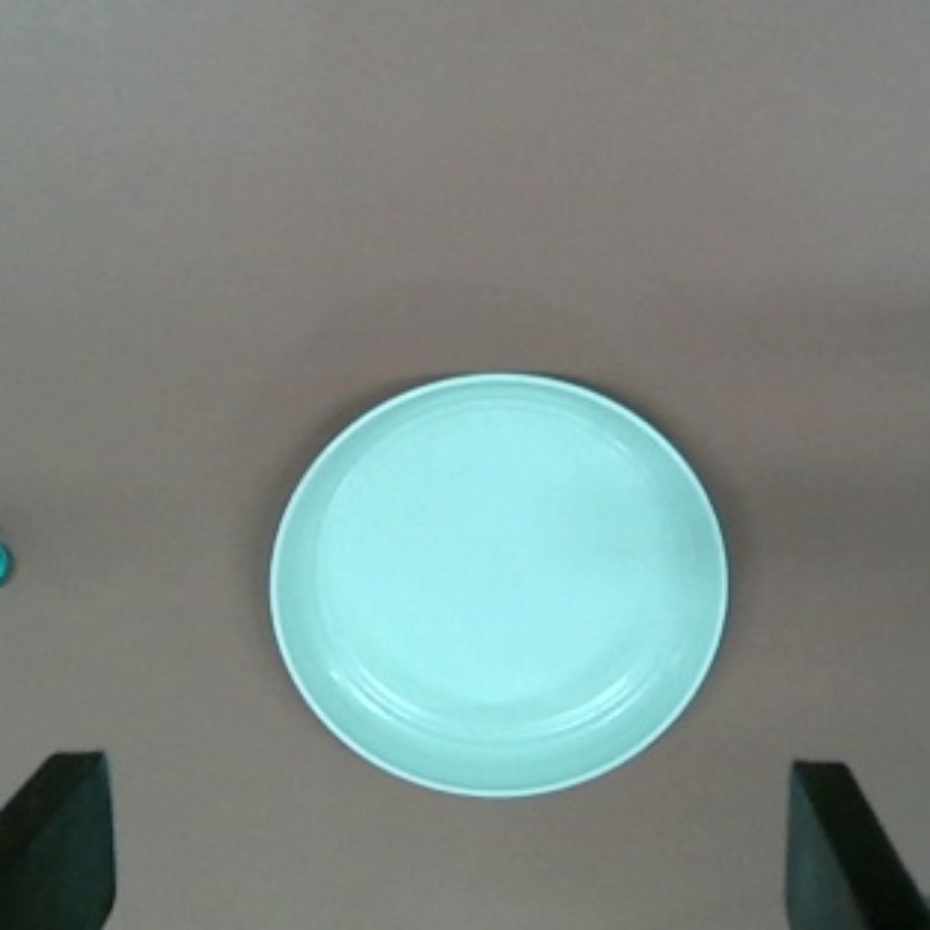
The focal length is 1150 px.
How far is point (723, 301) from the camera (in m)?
0.495
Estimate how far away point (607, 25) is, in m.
0.467
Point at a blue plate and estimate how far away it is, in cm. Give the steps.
Pixel: (500, 563)
Edge pixels: (271, 585), (726, 585)
Span in the image = 726 - 271 = 455 px
Physical span ≈ 19.7 cm
Depth = focal length * physical span / span in the image = 1150 * 19.7 / 455 = 49.8 cm
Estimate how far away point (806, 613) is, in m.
0.530
